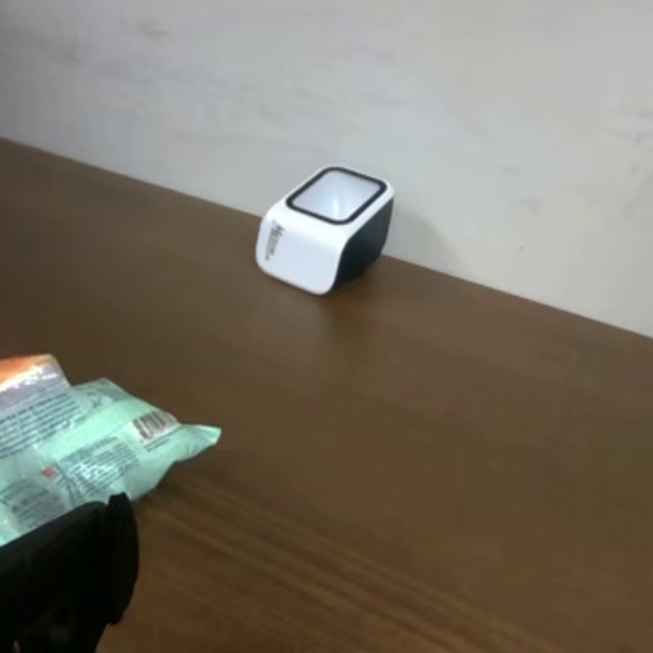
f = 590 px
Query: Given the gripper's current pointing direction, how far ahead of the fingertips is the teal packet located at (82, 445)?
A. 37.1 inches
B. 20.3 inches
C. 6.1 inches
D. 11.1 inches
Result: C
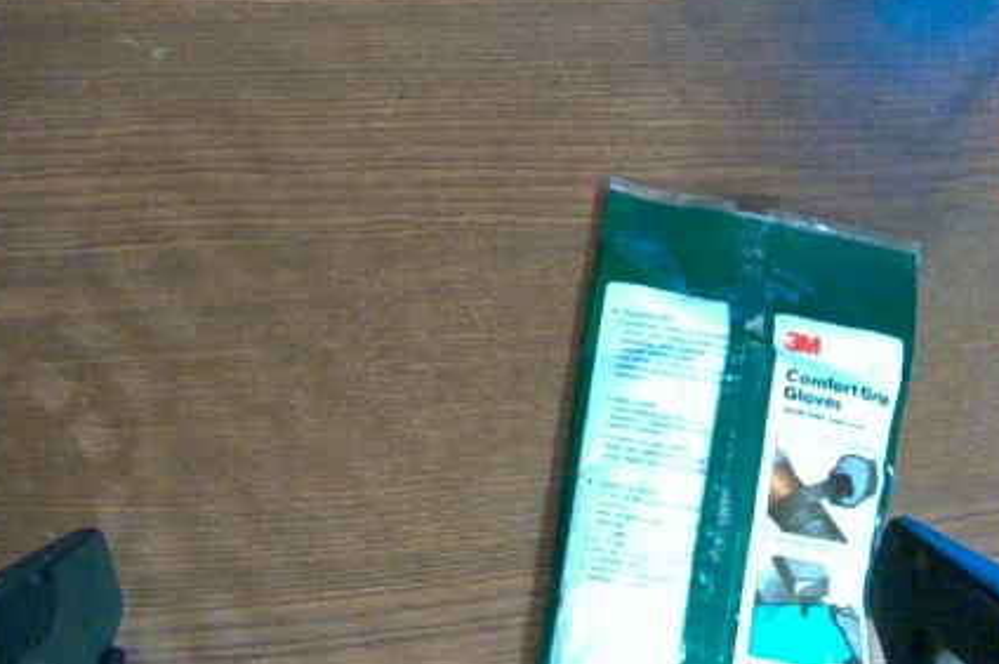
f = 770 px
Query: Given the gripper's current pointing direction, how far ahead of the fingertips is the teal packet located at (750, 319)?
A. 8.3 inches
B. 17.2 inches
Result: A
